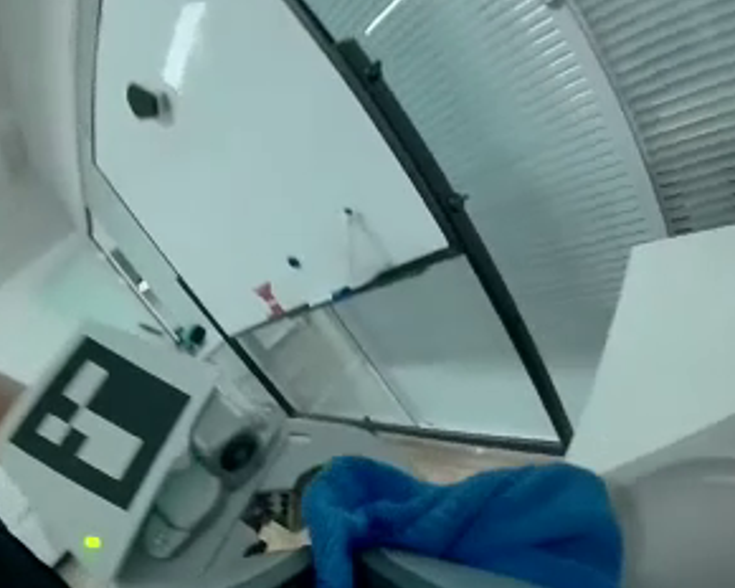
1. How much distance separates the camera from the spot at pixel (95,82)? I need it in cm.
89.2
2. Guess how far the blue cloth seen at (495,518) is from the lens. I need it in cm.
9.5
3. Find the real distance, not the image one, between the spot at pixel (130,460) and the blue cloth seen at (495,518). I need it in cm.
12.4
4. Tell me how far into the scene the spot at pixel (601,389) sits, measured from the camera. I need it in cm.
26.3
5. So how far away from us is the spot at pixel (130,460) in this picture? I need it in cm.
11.3
